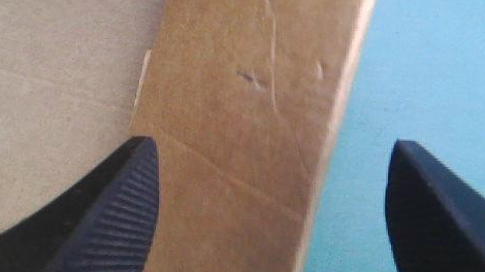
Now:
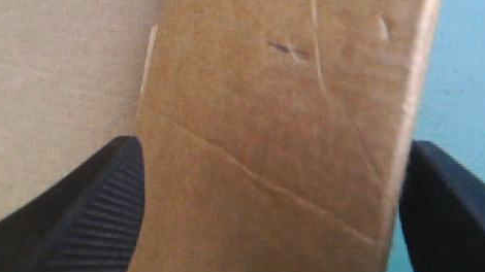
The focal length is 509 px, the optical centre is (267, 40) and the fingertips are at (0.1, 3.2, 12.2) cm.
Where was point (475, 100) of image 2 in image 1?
[406, 117]
